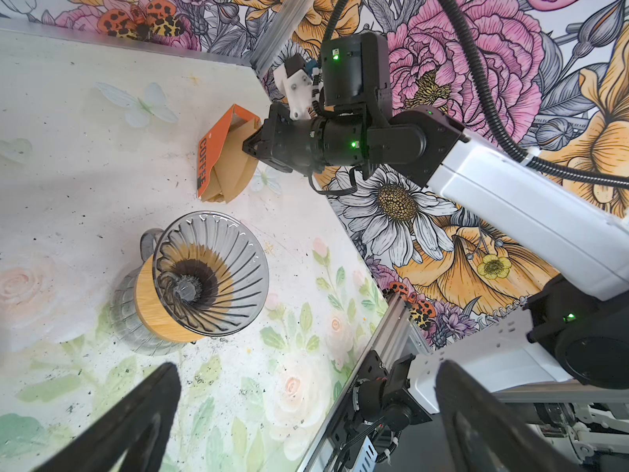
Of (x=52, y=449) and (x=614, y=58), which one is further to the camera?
(x=614, y=58)

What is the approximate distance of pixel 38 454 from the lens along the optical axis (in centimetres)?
24.6

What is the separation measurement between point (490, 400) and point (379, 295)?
64.6 cm

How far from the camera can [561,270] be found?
0.26 meters

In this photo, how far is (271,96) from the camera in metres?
0.77

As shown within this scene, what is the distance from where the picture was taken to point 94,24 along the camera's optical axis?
439mm

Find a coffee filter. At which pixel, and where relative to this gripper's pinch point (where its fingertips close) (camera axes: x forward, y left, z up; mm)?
[234,175], offset (356, 137, 146)

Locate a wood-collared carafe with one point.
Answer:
(128, 314)

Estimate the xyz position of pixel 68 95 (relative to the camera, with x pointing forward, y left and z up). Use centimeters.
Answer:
(36.9, 35.5, 18.9)

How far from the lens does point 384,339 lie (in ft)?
2.12

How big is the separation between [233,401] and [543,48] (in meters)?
0.72

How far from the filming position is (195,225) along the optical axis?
0.25 metres

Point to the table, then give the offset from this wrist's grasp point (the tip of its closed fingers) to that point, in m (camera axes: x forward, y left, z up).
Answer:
[24,102], offset (0.236, 0.375, 0.211)

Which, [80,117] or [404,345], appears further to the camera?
[404,345]

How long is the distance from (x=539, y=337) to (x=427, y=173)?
19.4 centimetres

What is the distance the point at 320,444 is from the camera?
43.9 cm

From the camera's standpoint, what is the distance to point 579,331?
0.25 metres

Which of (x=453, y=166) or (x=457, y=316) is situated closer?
(x=453, y=166)

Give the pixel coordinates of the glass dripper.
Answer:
(211,273)

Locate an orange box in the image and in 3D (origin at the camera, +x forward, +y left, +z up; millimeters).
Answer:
[214,151], at (426, 164, 129)

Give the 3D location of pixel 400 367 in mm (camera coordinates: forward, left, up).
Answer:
(440, -139, -199)

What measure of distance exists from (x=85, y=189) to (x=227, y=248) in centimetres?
22.9
